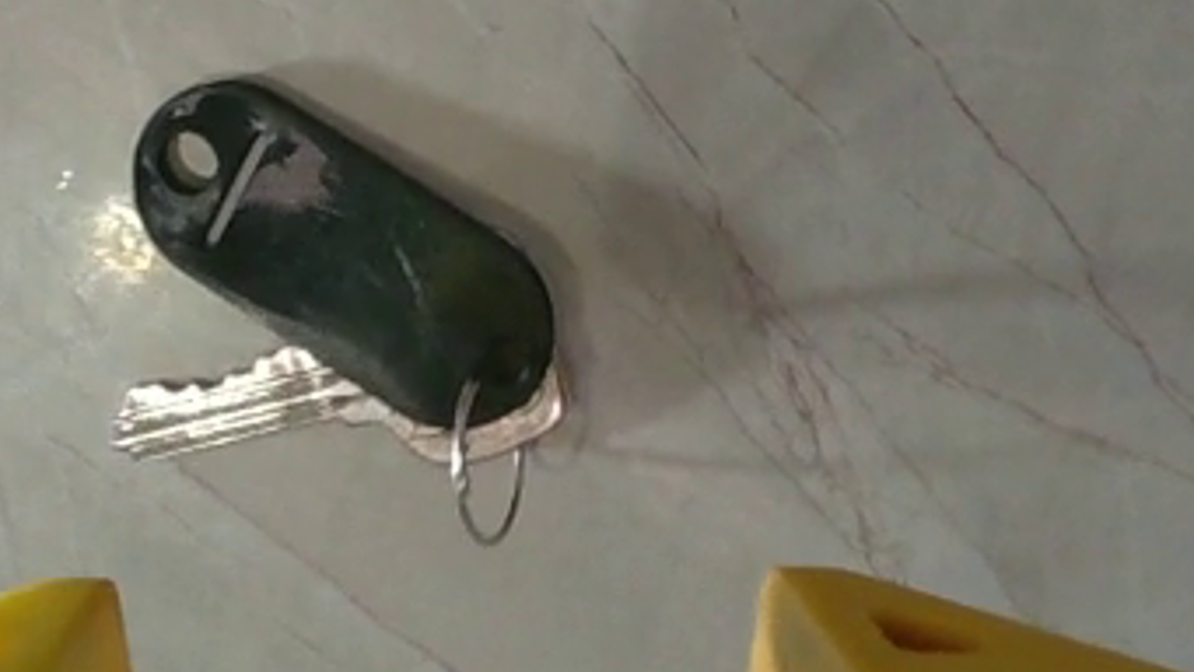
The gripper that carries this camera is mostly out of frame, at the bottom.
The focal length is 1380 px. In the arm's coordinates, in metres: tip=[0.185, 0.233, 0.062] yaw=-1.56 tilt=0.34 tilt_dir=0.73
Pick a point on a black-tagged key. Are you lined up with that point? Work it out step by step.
Black-tagged key: at (351, 253)
Where the gripper would land: (541, 383)
Error right in the picture ≈ -0.019 m
Error up in the picture ≈ 0.013 m
Picture right, in the arm's axes = (cos(yaw), sin(yaw)) = (cos(-1.56), sin(-1.56)) = (0.011, -1.000)
Picture up, in the arm's axes = (-sin(yaw), cos(yaw)) = (1.000, 0.011)
Move = error right × picture right + error up × picture up = -0.019 × (0.011, -1.000) + 0.013 × (1.000, 0.011) = (0.013, 0.019) m
Goal = tip + move = (0.185, 0.233) + (0.013, 0.019) = (0.198, 0.252) m
Distance to move = √(0.013² + 0.019²) = 0.023 m
Lined up (within 0.02 m)? 0.023 ≥ 0.02, so no
